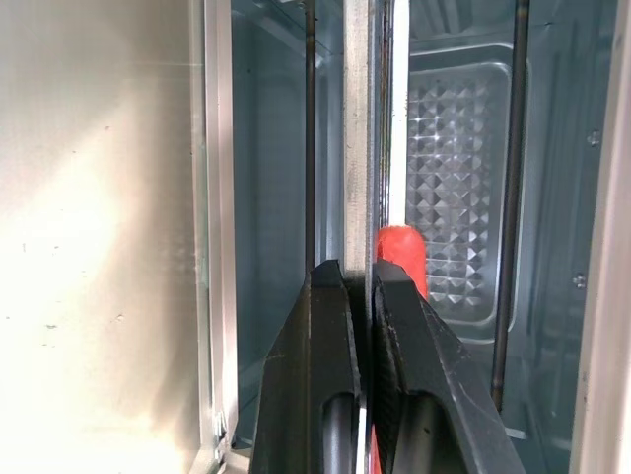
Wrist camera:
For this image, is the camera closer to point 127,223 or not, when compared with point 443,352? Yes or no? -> no
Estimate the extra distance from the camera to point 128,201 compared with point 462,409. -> 16.0 cm
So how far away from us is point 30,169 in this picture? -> 16.3 cm
